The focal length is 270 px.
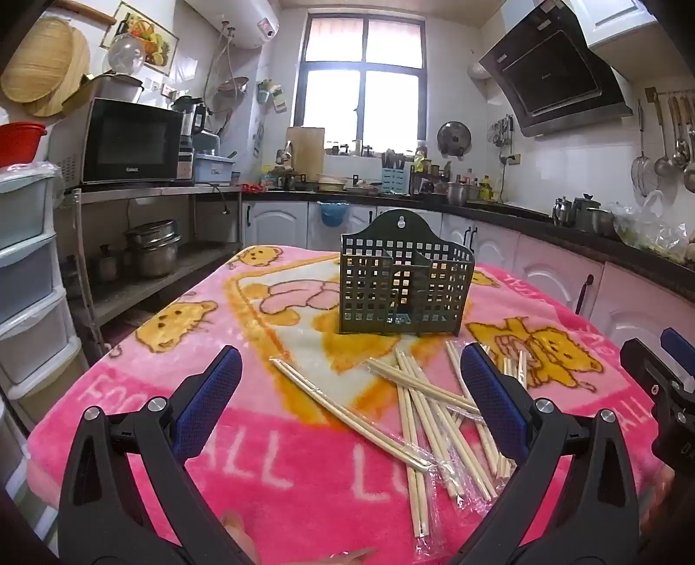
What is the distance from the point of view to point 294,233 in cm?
159.6

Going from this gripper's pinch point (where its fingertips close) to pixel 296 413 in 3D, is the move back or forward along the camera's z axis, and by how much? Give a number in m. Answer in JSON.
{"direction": "forward", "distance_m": 0.074}

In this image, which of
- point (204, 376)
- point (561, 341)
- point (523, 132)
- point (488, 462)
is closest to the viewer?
point (204, 376)

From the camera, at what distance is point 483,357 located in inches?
3.59

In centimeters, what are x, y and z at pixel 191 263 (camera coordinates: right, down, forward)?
(-72.9, -6.6, 110.0)

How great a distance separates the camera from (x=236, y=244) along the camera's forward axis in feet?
5.140

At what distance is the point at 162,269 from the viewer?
861 mm

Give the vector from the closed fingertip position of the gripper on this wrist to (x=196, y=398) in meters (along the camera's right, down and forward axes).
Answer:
(-0.049, 0.004, -0.061)

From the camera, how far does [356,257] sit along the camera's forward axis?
0.318m

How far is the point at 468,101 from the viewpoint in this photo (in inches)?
69.41

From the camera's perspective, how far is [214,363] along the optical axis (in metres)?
0.090

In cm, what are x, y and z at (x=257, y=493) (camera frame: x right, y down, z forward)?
(-5.9, 14.1, 12.5)

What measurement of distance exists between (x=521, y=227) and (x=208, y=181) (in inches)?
56.05

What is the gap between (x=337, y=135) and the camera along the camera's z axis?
6.638 feet

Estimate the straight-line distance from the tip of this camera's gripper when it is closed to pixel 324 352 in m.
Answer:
0.181

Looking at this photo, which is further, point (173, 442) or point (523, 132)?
point (523, 132)

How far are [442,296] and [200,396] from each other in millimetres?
317

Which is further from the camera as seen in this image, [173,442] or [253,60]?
[253,60]

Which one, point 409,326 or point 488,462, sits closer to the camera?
point 488,462

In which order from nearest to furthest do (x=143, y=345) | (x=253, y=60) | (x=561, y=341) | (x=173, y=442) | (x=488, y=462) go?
(x=173, y=442) → (x=488, y=462) → (x=143, y=345) → (x=561, y=341) → (x=253, y=60)

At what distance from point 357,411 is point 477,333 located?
0.235m

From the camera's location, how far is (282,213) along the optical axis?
1.561 metres

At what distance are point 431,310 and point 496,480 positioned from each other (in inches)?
9.38

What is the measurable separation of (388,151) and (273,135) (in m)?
0.949

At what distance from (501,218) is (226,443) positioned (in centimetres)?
100.4

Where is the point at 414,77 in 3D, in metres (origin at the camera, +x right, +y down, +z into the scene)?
(0.594, -1.779, 1.840)

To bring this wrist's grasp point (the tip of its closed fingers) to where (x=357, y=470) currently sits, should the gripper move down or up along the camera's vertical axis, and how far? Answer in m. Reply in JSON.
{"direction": "down", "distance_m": 0.102}
